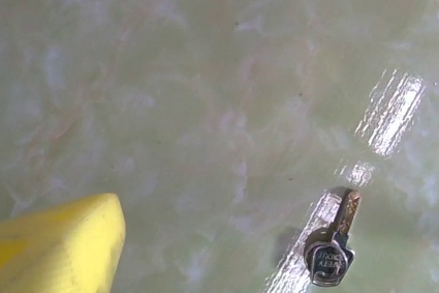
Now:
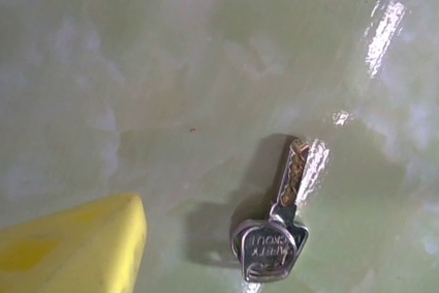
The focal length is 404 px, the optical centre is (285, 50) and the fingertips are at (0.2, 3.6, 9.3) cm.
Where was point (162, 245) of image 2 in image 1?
[260, 254]
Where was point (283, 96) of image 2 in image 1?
[346, 163]
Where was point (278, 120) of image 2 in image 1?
[342, 178]
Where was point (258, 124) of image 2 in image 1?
[330, 179]
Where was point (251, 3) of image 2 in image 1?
[333, 107]
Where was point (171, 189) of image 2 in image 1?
[272, 216]
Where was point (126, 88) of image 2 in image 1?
[256, 150]
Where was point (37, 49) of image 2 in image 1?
[211, 124]
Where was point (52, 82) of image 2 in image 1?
[215, 143]
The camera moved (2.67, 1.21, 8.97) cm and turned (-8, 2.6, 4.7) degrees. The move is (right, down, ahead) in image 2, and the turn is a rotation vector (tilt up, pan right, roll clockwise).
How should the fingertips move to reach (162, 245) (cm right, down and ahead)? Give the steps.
Same point in image 1: (260, 254)
Lens distortion: small
Corrected for the turn = (260, 254) rotated by (8, -2.6, -4.7) degrees = (257, 190)
Disparity in x = 257 − 162 = 95 px
Pixels from centre = 257 − 285 = -28 px
Depth = (focal length × move right − pixels from centre × move ahead) ÷ disparity = (404 × 2.67 − (-28) × 8.97) ÷ 95 = (1078.68 − (-251.16)) ÷ 95 = 1329.84 ÷ 95 = 14.0 cm
Right of the camera = (x − centre x) × depth ÷ focal length = (162 − 285) × 14.0 ÷ 404 = -4.3 cm
Down from the camera = (y − centre y) × depth ÷ focal length = (245 − 50) × 14.0 ÷ 404 = 6.8 cm
From the fingertips = (right, down, depth) − fingertips = (-4.3, 6.8, 14.0) − (0.2, 3.6, 9.3) = (-4.5, 3.2, 4.7) cm
Is that point where the fingertips would close? no
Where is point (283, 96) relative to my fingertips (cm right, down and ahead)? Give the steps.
Same point in image 1: (346, 163)
Lens distortion: small
Corrected for the turn = (346, 163) rotated by (8, -2.6, -4.7) degrees = (332, 99)
Disparity in x = 332 − 283 = 49 px
Pixels from centre = 332 − 285 = 47 px
Depth = (focal length × move right − pixels from centre × move ahead) ÷ disparity = (404 × 2.67 − 47 × 8.97) ÷ 49 = (1078.68 − 421.59) ÷ 49 = 657.09 ÷ 49 = 13.4 cm
Right of the camera = (x − centre x) × depth ÷ focal length = (283 − 285) × 13.4 ÷ 404 = -0.1 cm
Down from the camera = (y − centre y) × depth ÷ focal length = (96 − 50) × 13.4 ÷ 404 = 1.5 cm
From the fingertips = (right, down, depth) − fingertips = (-0.1, 1.5, 13.4) − (0.2, 3.6, 9.3) = (-0.3, -2.1, 4.1) cm
Is that point where the fingertips would close? no
